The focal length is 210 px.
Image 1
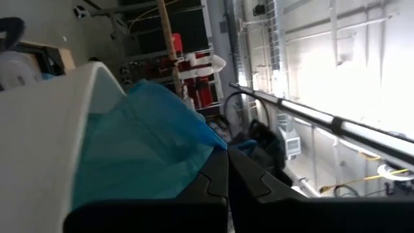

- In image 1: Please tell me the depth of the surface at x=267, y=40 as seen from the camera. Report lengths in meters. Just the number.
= 4.19
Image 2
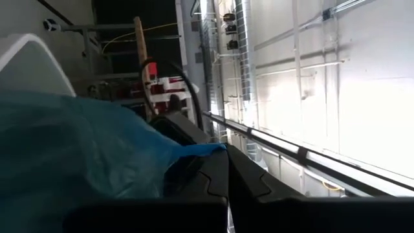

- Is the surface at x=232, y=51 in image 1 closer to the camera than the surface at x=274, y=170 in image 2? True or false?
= false
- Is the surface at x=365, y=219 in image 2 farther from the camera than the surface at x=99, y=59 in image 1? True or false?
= false
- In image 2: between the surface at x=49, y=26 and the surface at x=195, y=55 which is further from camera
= surface at x=195, y=55
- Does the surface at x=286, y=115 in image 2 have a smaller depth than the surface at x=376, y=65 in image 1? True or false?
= false
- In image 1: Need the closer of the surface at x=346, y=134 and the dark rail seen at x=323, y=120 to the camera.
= surface at x=346, y=134
